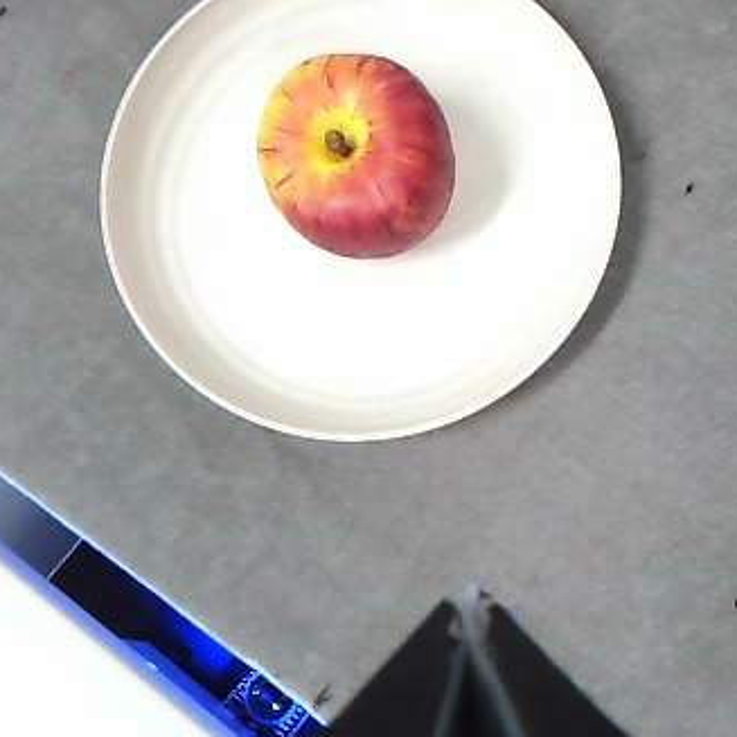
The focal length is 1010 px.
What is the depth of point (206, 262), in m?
0.404
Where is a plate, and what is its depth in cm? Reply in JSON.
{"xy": [418, 341], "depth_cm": 39.7}
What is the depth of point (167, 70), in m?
0.404
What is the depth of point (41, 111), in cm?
42.5
